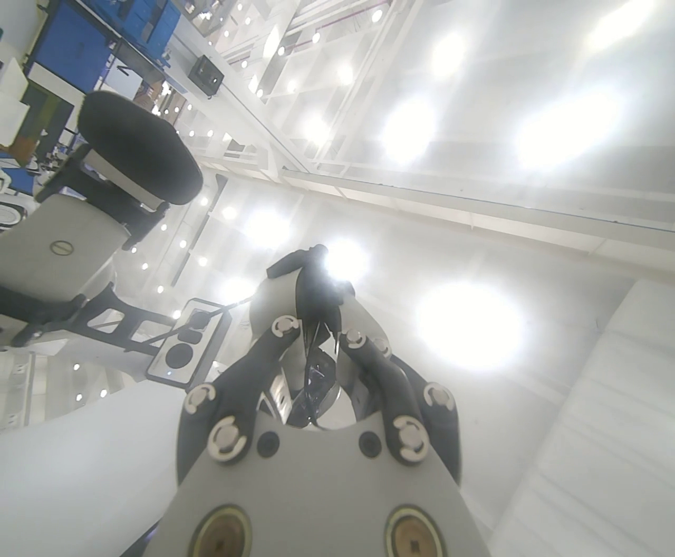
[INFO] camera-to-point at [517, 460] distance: 182 centimeters.
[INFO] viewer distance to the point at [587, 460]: 132 centimeters.
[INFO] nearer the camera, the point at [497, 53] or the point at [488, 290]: The point at [488, 290].
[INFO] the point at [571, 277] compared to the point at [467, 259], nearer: The point at [571, 277].
